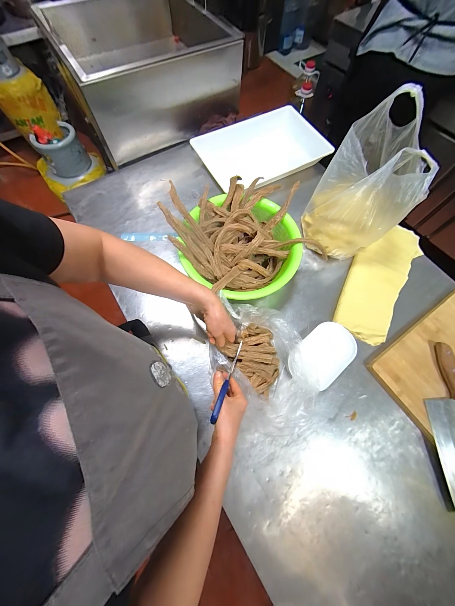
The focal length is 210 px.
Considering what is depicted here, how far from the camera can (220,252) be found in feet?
1.686

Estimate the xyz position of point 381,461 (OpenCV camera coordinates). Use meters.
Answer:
(0.318, 0.327, 0.442)

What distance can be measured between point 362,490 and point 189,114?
1143 millimetres

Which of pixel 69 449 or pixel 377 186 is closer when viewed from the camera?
pixel 69 449

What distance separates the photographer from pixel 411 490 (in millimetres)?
430

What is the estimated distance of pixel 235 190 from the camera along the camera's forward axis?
53.6 centimetres

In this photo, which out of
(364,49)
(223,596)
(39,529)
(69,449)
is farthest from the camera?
(223,596)

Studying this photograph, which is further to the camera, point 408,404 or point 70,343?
point 408,404

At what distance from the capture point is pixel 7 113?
1455 millimetres

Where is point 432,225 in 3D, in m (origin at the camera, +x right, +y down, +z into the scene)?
(1.254, -0.474, 1.311)

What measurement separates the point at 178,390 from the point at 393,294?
589 millimetres

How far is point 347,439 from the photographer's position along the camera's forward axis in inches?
17.89

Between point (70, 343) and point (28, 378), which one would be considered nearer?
point (28, 378)

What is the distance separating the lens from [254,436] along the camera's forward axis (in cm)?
43.0

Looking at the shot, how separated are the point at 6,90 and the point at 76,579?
2367mm

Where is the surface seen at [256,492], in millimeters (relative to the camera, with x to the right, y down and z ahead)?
(56, 370, 418)

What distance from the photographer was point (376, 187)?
49.1 cm

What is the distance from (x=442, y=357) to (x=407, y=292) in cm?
19.1

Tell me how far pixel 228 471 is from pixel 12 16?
2.967 metres

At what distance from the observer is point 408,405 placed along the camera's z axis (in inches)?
18.11

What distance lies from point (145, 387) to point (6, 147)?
2.491 m

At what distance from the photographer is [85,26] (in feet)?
2.445

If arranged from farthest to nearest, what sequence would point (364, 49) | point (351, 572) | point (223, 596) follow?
point (223, 596)
point (364, 49)
point (351, 572)
